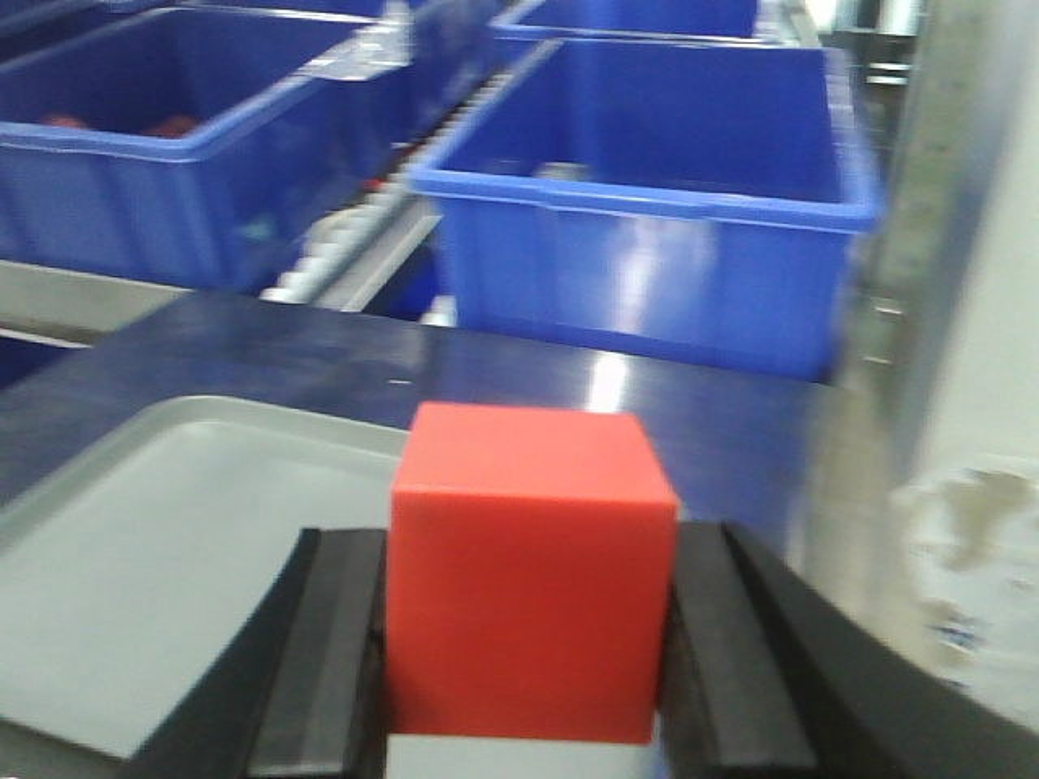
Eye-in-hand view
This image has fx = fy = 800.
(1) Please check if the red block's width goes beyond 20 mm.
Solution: yes
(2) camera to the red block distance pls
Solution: about 96 mm
